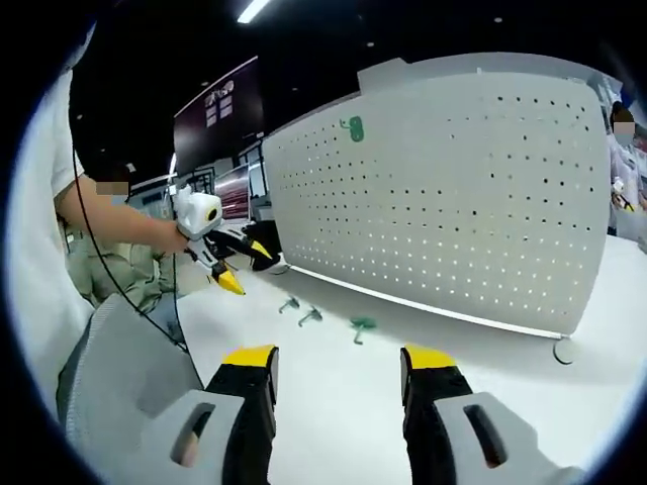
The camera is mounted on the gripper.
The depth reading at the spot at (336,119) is 33.4 cm.
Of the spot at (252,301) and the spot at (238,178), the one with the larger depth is the spot at (238,178).
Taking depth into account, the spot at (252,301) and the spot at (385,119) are 45.5 cm apart.
